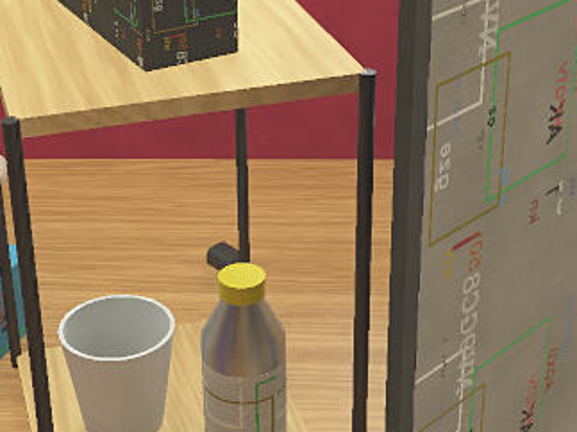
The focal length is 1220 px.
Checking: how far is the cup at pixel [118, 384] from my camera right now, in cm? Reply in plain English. 82.4 centimetres, roughly.
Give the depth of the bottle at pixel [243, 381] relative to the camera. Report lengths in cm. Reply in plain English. It's 78.5 centimetres away.
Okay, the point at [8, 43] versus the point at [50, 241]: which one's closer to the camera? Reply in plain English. It looks like the point at [8, 43] is nearer.
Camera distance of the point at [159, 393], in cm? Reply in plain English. The point at [159, 393] sits about 85.2 centimetres away.
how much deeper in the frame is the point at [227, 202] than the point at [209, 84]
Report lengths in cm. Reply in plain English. 56.2 centimetres, approximately.
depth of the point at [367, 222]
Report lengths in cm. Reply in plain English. Depth: 68.1 centimetres.
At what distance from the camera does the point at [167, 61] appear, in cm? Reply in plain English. It's 64.8 centimetres away.
